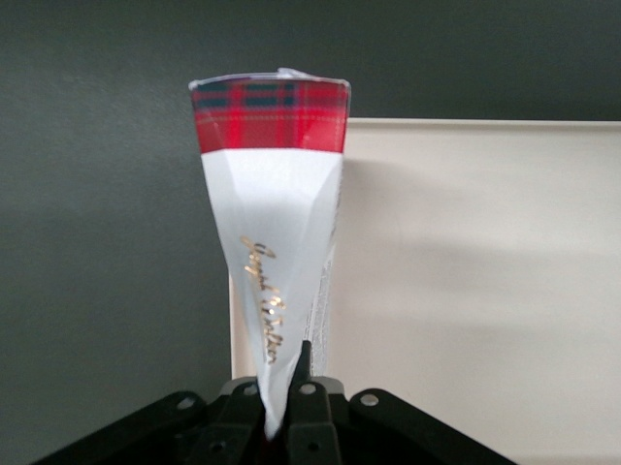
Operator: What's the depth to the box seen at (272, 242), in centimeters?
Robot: 9.8 centimeters or so.
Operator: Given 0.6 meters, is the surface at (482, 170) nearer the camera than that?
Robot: yes
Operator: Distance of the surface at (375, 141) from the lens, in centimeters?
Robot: The camera is 26.7 centimeters from the surface at (375, 141).
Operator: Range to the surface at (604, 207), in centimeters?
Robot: Roughly 27.6 centimeters.
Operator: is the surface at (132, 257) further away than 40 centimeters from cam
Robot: no
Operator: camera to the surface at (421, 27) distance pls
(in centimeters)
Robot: It's about 25.9 centimeters away.
